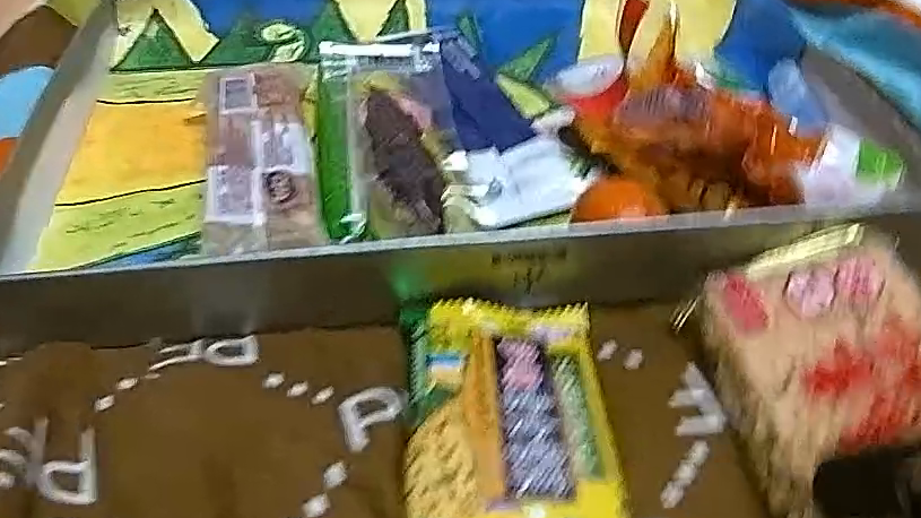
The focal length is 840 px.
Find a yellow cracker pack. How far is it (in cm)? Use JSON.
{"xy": [512, 481], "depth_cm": 18.4}
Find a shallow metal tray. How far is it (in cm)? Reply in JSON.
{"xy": [637, 261], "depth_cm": 25.4}
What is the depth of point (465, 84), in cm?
36.6
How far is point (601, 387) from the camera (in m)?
0.231
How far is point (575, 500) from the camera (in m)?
0.179
